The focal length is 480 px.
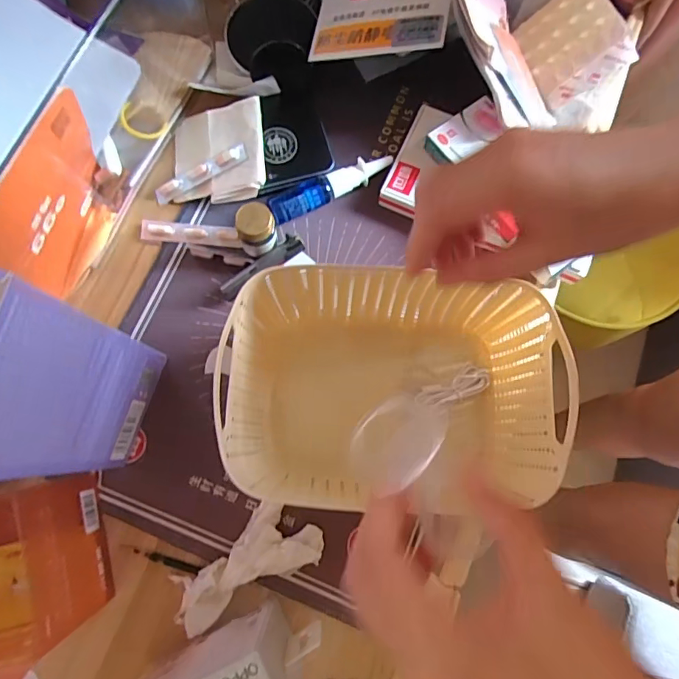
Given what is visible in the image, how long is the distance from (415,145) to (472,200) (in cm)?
22.1

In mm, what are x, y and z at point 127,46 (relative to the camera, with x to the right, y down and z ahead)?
(-188, -259, 423)

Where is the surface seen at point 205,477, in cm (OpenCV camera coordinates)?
(-10.4, 10.7, 37.0)

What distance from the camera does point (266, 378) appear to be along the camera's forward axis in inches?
14.74

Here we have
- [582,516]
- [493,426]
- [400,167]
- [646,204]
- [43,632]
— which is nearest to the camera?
[646,204]

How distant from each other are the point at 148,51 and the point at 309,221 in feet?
0.70

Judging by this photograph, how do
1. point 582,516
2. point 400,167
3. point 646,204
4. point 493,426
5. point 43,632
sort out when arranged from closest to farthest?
point 646,204
point 43,632
point 493,426
point 400,167
point 582,516

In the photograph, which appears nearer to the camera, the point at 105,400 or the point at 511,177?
the point at 511,177

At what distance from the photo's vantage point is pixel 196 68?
44.2 cm

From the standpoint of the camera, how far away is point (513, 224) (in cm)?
22.2

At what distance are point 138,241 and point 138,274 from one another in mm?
29

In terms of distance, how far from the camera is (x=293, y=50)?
411mm

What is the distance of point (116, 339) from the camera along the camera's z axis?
0.30 metres

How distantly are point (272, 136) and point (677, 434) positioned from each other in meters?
0.58

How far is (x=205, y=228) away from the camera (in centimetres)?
41.4

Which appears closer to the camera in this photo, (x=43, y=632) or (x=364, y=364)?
(x=43, y=632)

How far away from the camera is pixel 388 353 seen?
39.0 centimetres

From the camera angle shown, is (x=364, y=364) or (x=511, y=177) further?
(x=364, y=364)

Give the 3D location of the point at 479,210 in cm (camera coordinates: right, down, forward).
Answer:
(6.5, -6.0, 22.2)

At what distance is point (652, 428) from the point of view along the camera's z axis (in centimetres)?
62.4

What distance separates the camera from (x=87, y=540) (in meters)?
0.34

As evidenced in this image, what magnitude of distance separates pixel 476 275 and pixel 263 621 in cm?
25.7

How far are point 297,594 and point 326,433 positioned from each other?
118 mm
